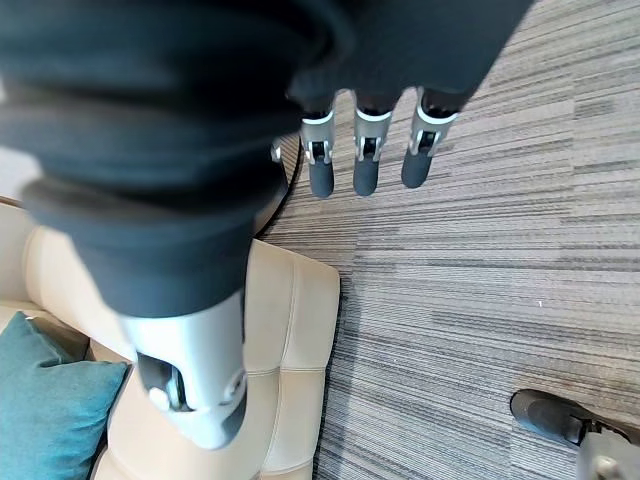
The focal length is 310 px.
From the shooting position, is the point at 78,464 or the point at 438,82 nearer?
the point at 438,82

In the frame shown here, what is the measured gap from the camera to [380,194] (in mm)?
797

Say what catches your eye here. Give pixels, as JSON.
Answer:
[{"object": "blue cushion", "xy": [44, 420]}]

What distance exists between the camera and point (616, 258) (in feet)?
1.67

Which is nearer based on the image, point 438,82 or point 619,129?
point 438,82

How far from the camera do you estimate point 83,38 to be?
0.04 m

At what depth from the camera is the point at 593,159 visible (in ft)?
1.81

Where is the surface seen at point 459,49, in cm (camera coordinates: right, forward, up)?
(2.9, 6.0, 3.9)

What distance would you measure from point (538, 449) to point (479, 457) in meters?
0.10

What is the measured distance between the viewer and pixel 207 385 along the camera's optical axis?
0.238 feet

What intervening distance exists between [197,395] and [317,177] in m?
0.12

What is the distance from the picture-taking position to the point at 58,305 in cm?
65.3

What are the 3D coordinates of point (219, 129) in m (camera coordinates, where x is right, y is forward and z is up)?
(-0.013, 0.049, 0.019)

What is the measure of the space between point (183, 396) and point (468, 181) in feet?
2.39

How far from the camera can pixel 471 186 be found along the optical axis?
666mm

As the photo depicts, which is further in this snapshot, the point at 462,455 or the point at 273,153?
the point at 462,455

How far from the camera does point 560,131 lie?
58.9 centimetres

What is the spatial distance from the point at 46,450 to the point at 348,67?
2.501ft
